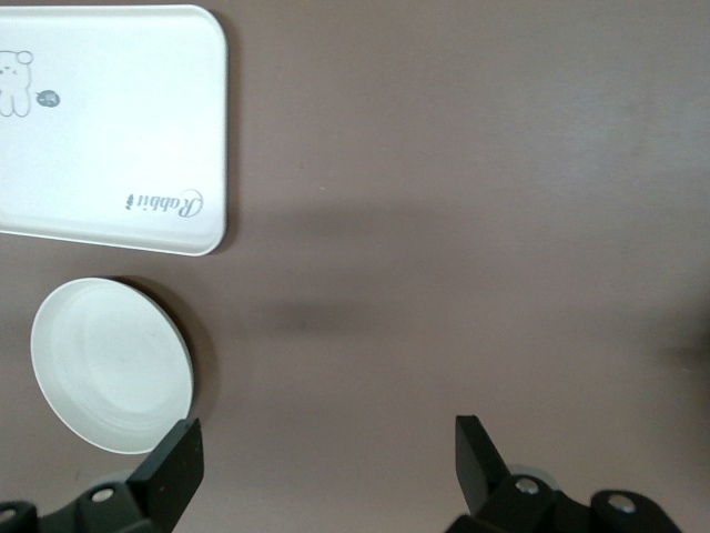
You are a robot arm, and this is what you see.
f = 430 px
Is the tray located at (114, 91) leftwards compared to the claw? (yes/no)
yes

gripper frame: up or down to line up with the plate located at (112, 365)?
down

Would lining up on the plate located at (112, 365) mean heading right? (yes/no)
no

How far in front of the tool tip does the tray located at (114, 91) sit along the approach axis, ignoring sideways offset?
about 27.0 cm

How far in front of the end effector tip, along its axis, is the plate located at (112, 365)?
about 30.4 cm

